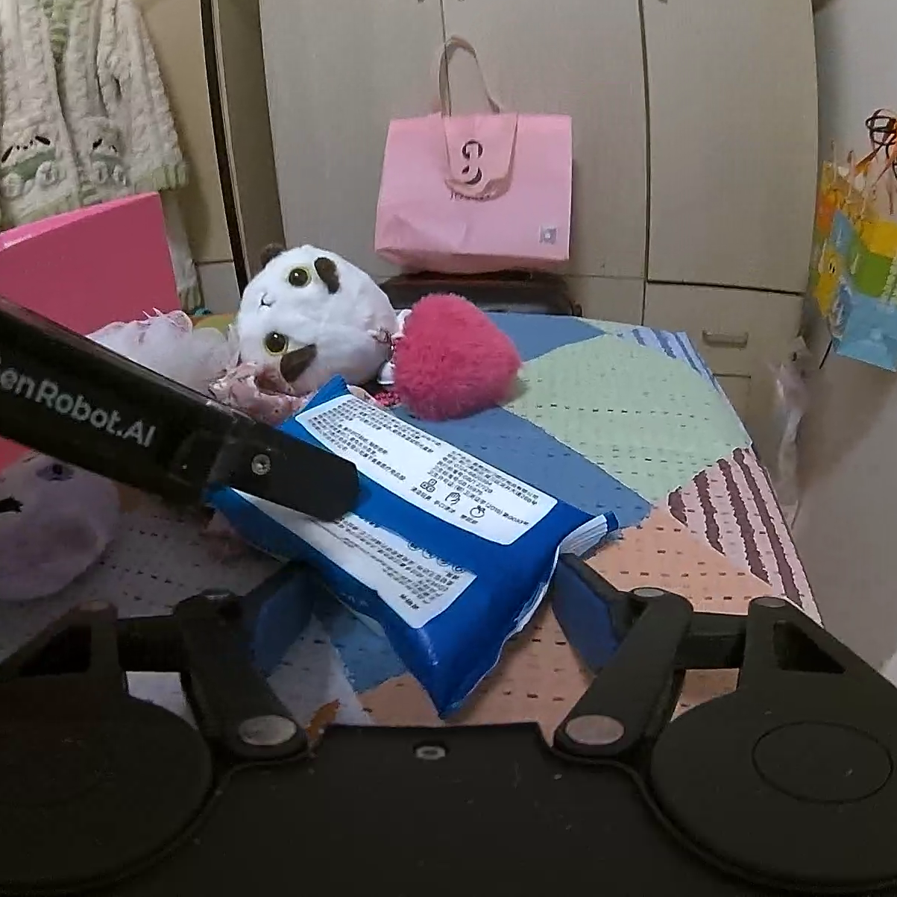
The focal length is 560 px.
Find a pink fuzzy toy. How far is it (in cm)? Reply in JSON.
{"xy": [456, 363], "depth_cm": 23.6}
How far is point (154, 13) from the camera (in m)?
0.880
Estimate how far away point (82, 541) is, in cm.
15.7
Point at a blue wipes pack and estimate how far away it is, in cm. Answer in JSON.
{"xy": [447, 548], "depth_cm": 14.1}
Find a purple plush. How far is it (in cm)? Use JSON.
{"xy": [17, 538], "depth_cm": 14.1}
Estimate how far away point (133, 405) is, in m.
0.085
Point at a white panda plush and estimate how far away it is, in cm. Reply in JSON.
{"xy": [315, 319], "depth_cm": 23.7}
